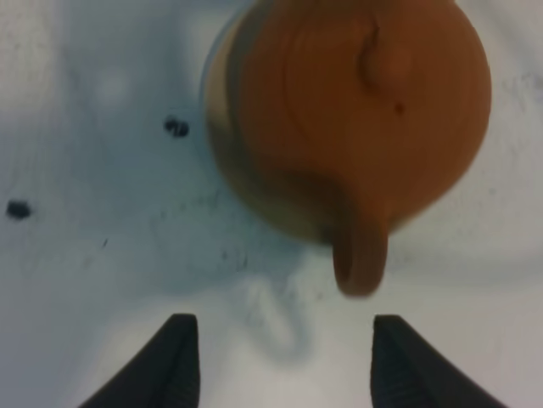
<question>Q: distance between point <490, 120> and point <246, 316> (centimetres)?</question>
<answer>They're about 14.1 centimetres apart.</answer>
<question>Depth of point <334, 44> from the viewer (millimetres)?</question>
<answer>It's roughly 161 millimetres from the lens.</answer>
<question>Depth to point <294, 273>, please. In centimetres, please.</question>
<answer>Estimated at 22.3 centimetres.</answer>
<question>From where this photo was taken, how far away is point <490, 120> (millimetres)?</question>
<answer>Maybe 236 millimetres.</answer>
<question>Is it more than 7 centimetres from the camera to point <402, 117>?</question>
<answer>yes</answer>
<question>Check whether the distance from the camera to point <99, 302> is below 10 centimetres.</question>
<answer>no</answer>
